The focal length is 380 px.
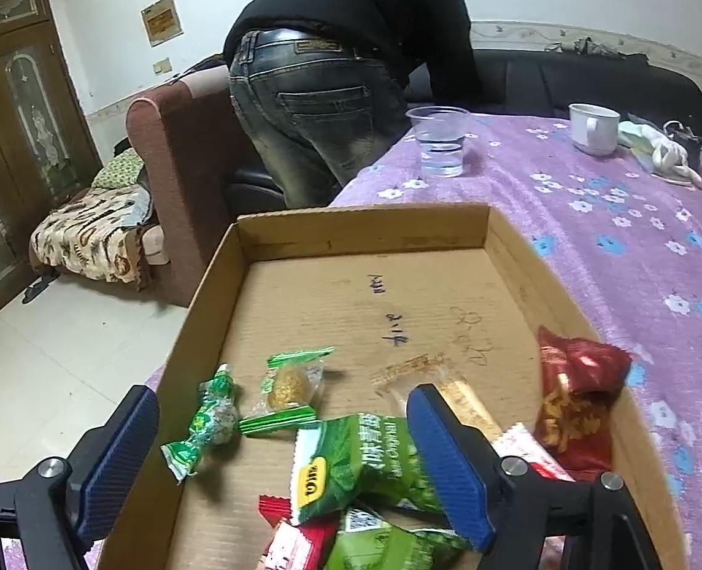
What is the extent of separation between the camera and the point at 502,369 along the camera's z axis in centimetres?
18.3

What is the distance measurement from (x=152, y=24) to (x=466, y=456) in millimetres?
2526

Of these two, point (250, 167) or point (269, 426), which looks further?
point (250, 167)

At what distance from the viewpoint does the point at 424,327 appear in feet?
0.695

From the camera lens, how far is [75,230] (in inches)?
59.05

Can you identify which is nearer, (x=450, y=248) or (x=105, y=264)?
(x=450, y=248)

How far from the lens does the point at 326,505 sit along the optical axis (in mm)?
107

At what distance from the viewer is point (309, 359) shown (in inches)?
7.10

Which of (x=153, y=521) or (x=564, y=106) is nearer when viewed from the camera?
(x=153, y=521)

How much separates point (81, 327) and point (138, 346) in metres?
0.450

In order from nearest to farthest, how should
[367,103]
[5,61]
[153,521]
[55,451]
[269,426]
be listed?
[153,521]
[269,426]
[367,103]
[55,451]
[5,61]

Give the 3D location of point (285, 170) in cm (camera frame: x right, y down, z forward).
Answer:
(-14.5, -26.4, 83.5)

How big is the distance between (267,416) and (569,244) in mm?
243

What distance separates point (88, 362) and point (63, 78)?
2.281 metres

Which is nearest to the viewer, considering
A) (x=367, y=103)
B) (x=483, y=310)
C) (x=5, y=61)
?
(x=483, y=310)

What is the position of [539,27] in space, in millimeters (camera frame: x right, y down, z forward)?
(831, -1032, 1143)

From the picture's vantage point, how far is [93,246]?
142.9cm

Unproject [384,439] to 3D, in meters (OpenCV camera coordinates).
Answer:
(0.013, 0.053, 0.122)

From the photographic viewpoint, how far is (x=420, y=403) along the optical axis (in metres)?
0.103

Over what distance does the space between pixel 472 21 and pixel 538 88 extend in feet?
1.373

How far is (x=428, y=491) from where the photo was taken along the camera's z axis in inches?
4.40

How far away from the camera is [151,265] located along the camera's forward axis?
54.39 inches

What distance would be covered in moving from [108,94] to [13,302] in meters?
1.636
